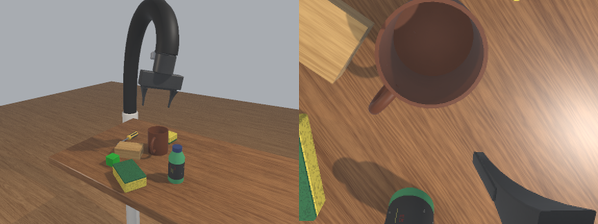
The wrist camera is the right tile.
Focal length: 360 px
What's the straight distance from the block at (x=308, y=22) over to the mug at (x=429, y=53)? Give it in m. Digits only. 0.115
How far do you reckon the surface at (x=567, y=170) is from the surface at (x=444, y=197)? Give it in m. Digits only. 0.125
Who's closer to the camera, the surface at (x=336, y=219) or the surface at (x=406, y=55)? surface at (x=406, y=55)
What's the depth to the block at (x=308, y=22)? Give it in m. Digits only. 0.299
which one closer to camera, the mug at (x=429, y=53) or the surface at (x=444, y=197)? mug at (x=429, y=53)
Is the surface at (x=386, y=82) farther from the camera than the surface at (x=490, y=108)? Yes or no? No.
Along the viewing direction, how far away is the bottle at (x=409, y=214)? Give it in m. Digits only. 0.350
What's the depth to the surface at (x=567, y=170)? Give it in m. Digits only. 0.390
